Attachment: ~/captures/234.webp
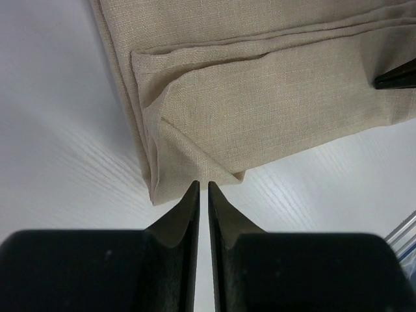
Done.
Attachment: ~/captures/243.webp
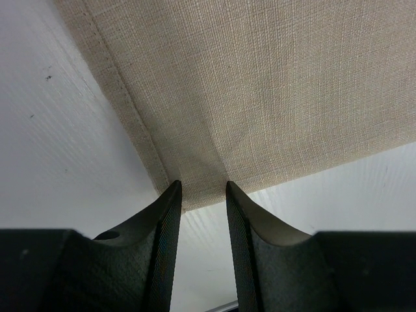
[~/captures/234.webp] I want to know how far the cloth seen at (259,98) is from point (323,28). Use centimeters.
6.7

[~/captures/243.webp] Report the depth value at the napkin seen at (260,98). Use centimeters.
12.9

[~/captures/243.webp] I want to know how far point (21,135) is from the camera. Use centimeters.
11.3

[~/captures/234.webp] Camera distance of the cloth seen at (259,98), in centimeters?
18.3

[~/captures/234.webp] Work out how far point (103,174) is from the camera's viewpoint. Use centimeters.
17.3

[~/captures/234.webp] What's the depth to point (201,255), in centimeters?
23.4

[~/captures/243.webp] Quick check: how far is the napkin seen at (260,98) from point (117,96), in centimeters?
6.9

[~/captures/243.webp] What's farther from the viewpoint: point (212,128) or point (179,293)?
point (179,293)

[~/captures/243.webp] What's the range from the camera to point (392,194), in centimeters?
21.6

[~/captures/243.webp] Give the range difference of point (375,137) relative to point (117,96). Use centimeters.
5.2

